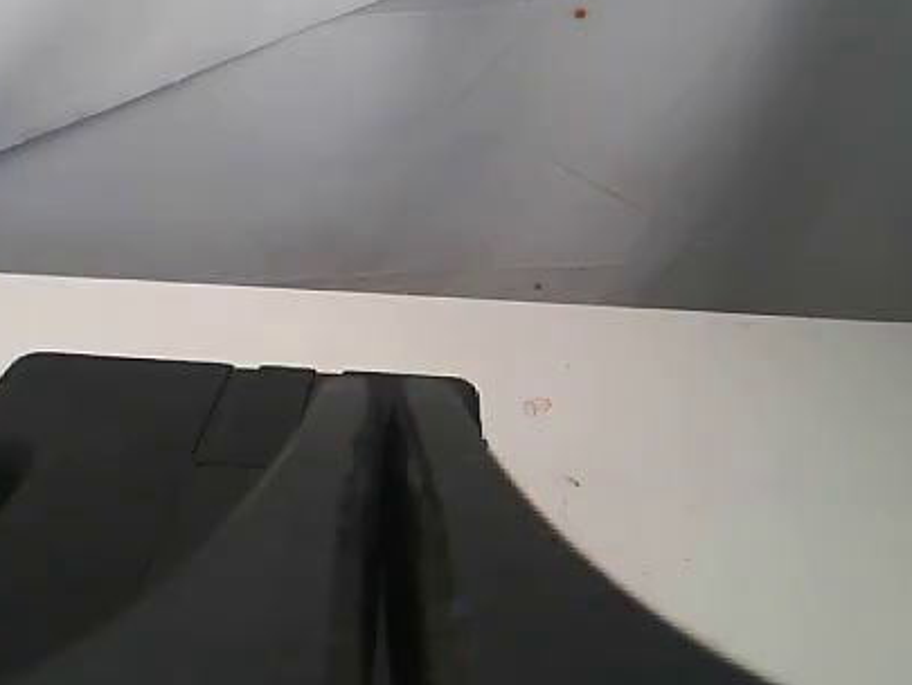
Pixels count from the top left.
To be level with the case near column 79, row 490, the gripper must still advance 253 mm.
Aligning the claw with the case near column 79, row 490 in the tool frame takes 107 mm to the left and 171 mm down.
